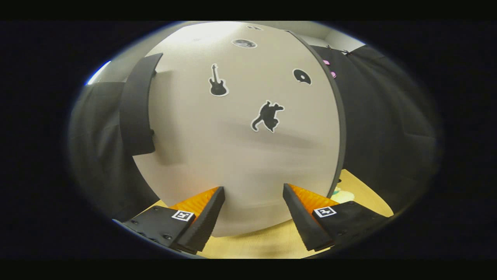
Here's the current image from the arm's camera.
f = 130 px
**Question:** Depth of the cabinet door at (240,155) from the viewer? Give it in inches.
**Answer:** about 6.2 inches

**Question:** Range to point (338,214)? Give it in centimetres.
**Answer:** about 6.0 centimetres

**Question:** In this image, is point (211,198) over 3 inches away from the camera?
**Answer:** yep

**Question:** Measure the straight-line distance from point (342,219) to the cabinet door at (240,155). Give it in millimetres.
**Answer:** about 134 millimetres

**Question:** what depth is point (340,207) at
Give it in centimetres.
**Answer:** about 6.9 centimetres

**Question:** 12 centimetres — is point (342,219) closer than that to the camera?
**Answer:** yep

